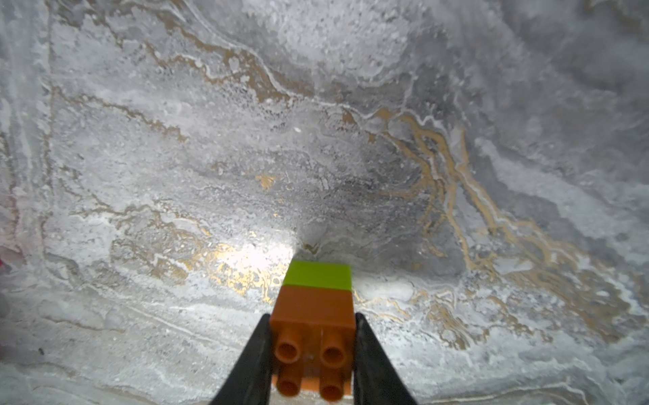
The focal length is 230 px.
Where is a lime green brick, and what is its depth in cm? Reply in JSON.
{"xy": [305, 273], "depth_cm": 10.8}
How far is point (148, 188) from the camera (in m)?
0.121
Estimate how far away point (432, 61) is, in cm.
8.9
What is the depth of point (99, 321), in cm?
15.3
